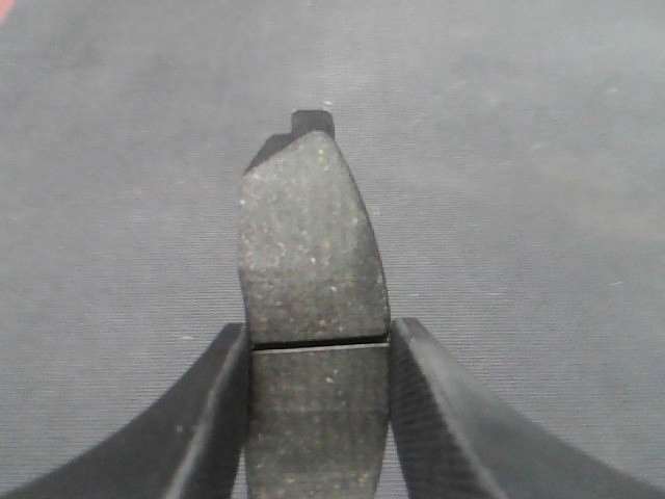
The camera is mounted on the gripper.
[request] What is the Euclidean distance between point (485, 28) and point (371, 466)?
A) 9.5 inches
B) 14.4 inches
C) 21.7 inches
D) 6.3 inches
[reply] C)
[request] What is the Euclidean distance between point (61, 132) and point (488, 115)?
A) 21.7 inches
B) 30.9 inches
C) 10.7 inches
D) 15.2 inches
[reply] D)
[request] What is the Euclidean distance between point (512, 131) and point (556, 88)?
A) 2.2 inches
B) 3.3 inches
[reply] B)
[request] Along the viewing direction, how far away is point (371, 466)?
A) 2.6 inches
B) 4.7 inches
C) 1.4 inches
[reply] B)
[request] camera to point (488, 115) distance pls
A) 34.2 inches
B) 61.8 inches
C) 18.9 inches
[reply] C)
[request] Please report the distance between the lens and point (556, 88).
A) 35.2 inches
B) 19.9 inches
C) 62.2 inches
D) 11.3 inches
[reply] B)
